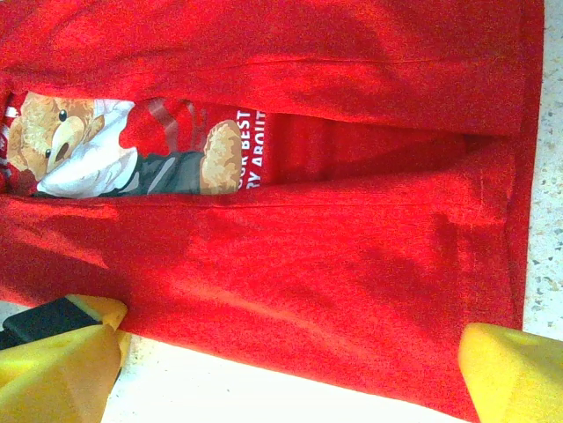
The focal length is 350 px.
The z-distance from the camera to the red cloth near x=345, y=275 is 181 mm.
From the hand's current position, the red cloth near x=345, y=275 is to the right.
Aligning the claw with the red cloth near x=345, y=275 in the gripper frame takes 31 mm to the right and 36 mm down.
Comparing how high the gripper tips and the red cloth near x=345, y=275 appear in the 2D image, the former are lower.
